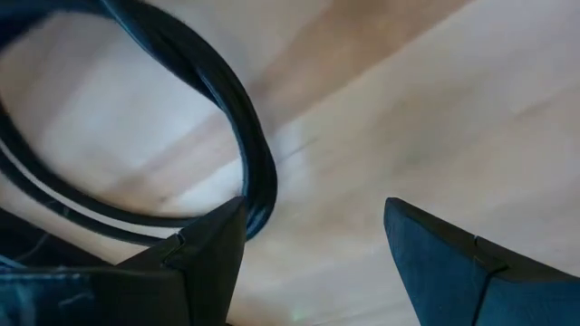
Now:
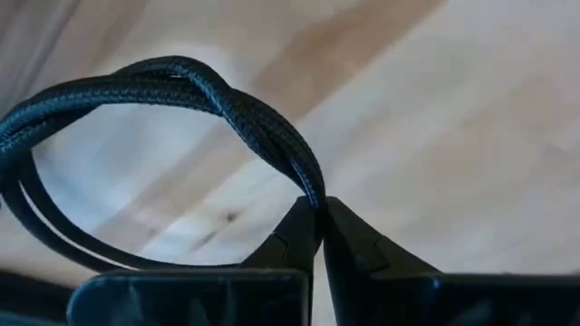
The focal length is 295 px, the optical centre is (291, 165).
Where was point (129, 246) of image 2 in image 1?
[141, 209]
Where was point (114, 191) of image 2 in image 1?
[136, 147]
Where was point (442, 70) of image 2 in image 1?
[501, 53]
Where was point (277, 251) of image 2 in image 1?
on the gripper
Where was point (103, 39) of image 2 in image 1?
out of view
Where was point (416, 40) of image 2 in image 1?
[477, 14]
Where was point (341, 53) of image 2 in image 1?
[392, 21]
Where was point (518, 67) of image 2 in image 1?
out of view
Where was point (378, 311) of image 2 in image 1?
on the gripper
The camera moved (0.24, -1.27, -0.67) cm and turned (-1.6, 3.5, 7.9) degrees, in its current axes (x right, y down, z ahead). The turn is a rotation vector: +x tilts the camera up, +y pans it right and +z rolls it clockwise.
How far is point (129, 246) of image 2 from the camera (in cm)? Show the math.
Same point in image 1: (141, 209)
Lens distortion: small
With the camera's turn undone = (141, 209) rotated by (1.6, -3.5, -7.9) degrees = (126, 224)
Parallax in y = 224 - 246 = -22 px
Pixels from centre = 224 - 165 = 59 px
Depth = (focal length * move down - pixels from centre * move ahead) / parallax = (295 * (-1.27) - 59 * (-0.67)) / (-22) = (-374.65 - (-39.53)) / (-22) = -335.12 / (-22) = 15.2 cm
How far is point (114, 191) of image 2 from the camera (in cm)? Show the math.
Same point in image 1: (136, 147)
Lens distortion: small
With the camera's turn undone = (136, 147) rotated by (1.6, -3.5, -7.9) degrees = (110, 162)
Parallax in y = 162 - 191 = -29 px
Pixels from centre = 162 - 165 = -3 px
Depth = (focal length * move down - pixels from centre * move ahead) / parallax = (295 * (-1.27) - (-3) * (-0.67)) / (-29) = (-374.65 - 2.01) / (-29) = -376.66 / (-29) = 13.0 cm
